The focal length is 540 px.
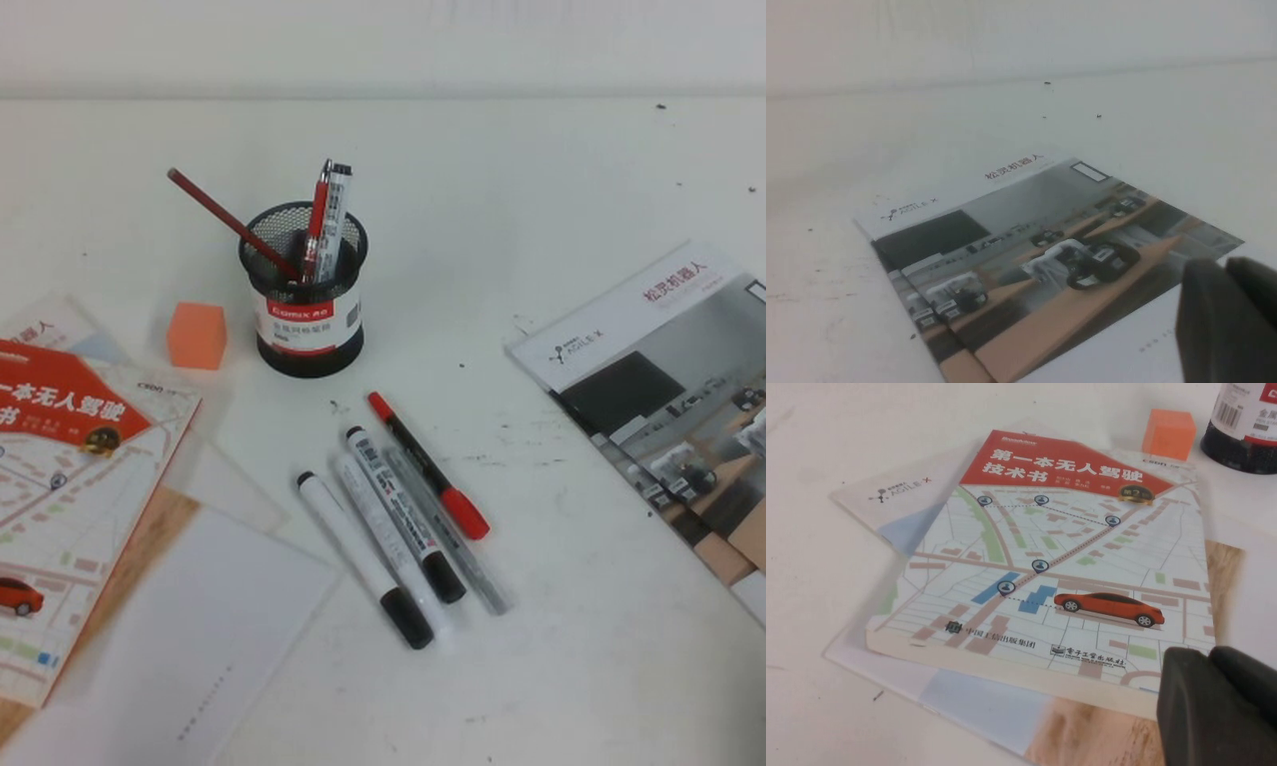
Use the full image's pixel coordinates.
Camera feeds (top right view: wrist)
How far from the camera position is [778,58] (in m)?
0.766

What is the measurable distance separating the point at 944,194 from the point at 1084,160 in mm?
144

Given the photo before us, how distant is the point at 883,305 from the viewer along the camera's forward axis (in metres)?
0.382

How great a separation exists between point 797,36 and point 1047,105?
36.4 cm

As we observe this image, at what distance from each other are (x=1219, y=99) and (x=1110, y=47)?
18.2cm

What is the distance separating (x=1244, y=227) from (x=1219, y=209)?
30 millimetres

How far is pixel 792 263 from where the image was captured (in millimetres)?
438

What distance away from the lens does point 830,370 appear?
1.096 feet

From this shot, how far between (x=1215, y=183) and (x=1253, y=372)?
0.438 meters

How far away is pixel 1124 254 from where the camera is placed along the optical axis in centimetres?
40.5

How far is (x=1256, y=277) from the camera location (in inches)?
4.06

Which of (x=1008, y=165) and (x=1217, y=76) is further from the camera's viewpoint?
(x=1217, y=76)

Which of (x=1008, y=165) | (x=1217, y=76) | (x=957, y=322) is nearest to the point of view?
(x=957, y=322)

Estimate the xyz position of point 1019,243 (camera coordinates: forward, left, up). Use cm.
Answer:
(43.0, 0.2, -4.2)

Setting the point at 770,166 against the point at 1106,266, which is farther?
the point at 770,166

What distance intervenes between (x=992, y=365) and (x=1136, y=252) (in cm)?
14.5

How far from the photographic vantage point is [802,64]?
77.1 cm

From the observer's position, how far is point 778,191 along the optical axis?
54.8 centimetres

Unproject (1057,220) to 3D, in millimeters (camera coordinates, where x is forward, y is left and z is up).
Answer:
(454, -30, -25)

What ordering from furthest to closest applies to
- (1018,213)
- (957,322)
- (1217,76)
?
1. (1217,76)
2. (1018,213)
3. (957,322)

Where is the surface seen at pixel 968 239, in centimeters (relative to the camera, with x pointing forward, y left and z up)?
(44.4, 4.3, -3.9)

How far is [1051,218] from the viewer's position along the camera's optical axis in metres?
0.458

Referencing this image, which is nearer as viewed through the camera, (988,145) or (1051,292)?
(1051,292)
